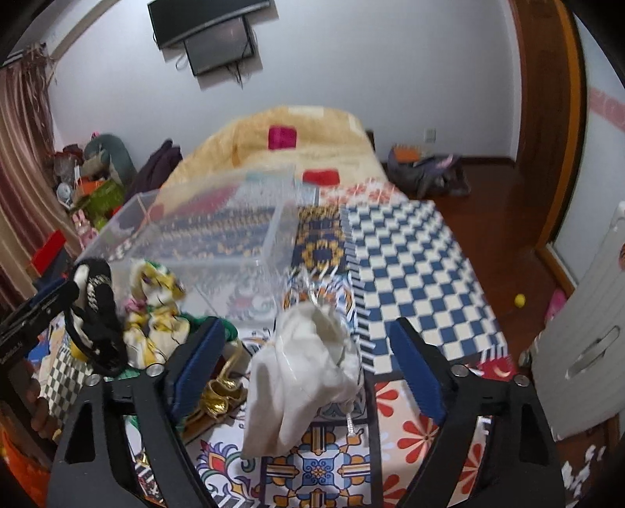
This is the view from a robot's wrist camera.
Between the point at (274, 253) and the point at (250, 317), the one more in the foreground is the point at (274, 253).
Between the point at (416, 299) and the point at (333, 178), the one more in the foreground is the point at (416, 299).
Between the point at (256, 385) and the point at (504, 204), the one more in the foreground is the point at (256, 385).
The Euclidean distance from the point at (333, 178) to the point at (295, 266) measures 13.5 inches.
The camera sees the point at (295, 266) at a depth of 9.6 inches.
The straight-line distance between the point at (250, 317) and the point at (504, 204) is 64.1 inches.
